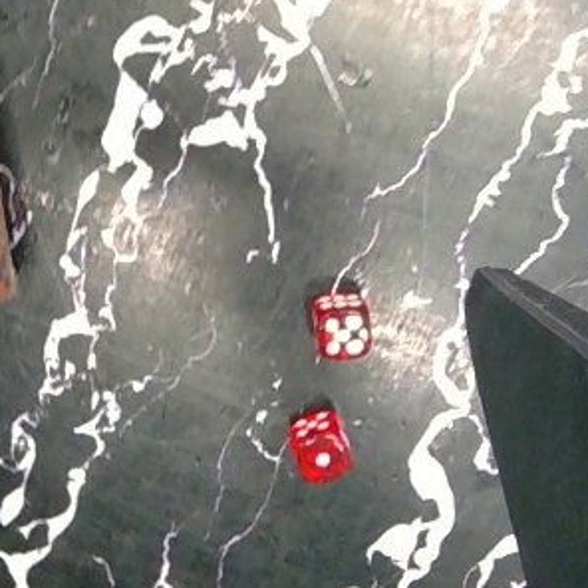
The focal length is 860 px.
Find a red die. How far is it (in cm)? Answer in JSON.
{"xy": [320, 447], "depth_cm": 28.6}
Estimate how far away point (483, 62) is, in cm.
28.2
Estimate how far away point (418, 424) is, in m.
0.303
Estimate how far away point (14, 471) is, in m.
0.308
